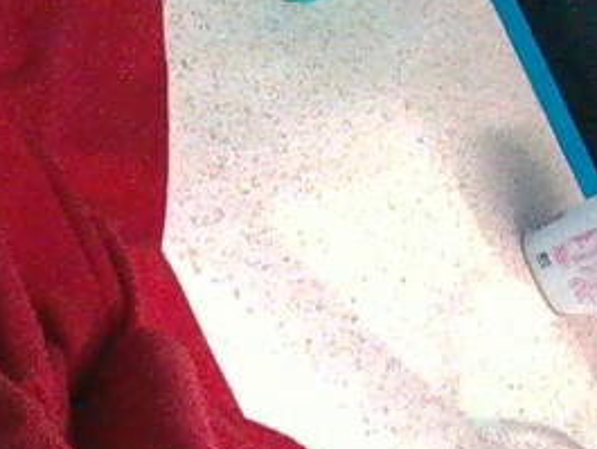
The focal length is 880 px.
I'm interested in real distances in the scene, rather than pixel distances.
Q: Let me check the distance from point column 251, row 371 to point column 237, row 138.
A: 11.8 cm
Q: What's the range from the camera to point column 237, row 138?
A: 43.2 cm
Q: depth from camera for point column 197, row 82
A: 42.4 cm
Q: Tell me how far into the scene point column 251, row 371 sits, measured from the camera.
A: 37.8 cm
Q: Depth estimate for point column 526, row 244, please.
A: 61.5 cm
